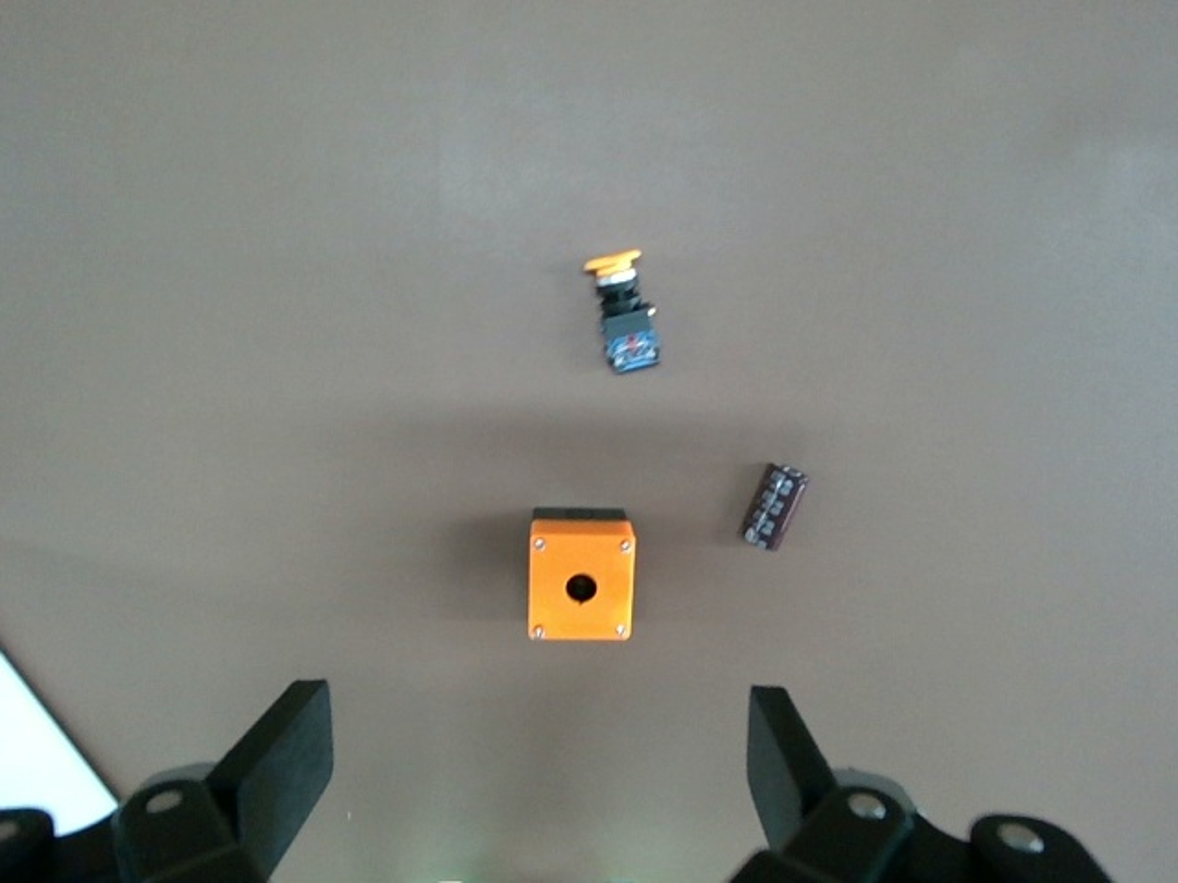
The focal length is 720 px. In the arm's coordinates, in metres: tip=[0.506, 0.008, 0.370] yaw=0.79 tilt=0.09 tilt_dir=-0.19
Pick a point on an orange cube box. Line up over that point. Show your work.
Orange cube box: at (582, 550)
Where the gripper would land: (548, 431)
Offset right in the image ≈ 0.021 m
Offset up in the image ≈ -0.074 m
Image right, in the arm's axes = (cos(yaw), sin(yaw)) = (cos(0.79), sin(0.79)) = (0.704, 0.710)
Image up, in the arm's axes = (-sin(yaw), cos(yaw)) = (-0.710, 0.704)
Move = offset right × image right + offset up × image up = 0.021 × (0.704, 0.710) + (-0.074) × (-0.710, 0.704) = (0.067, -0.037) m
Target = tip + move = (0.506, 0.008) + (0.067, -0.037) = (0.573, -0.029) m
Distance to move = √(0.067² + (-0.037)²) = 0.077 m
Lined up before the move (within 0.02 m)? 0.077 ≥ 0.02, so no
